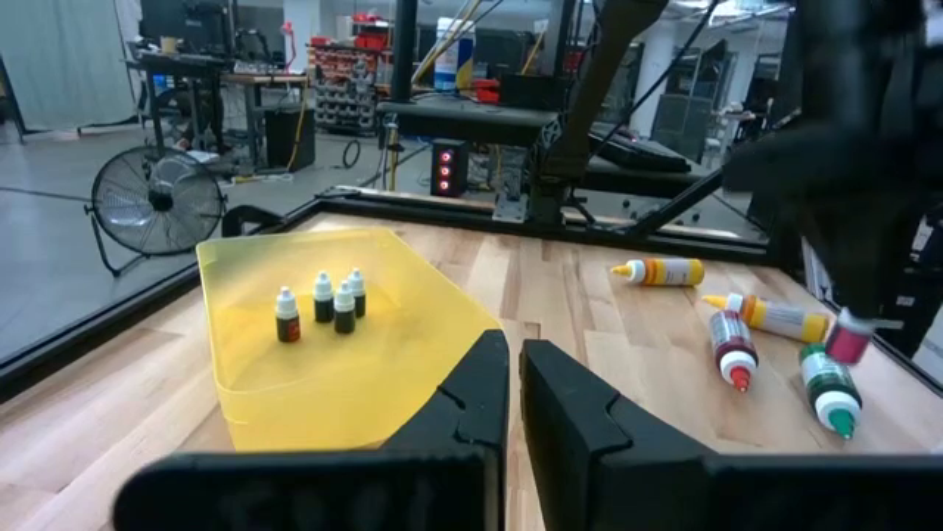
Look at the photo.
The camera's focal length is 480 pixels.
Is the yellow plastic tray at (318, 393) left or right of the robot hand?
Left
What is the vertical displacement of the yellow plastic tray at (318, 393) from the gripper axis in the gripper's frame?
Down by 0.12 m
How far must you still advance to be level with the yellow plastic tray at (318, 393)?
0.16 m
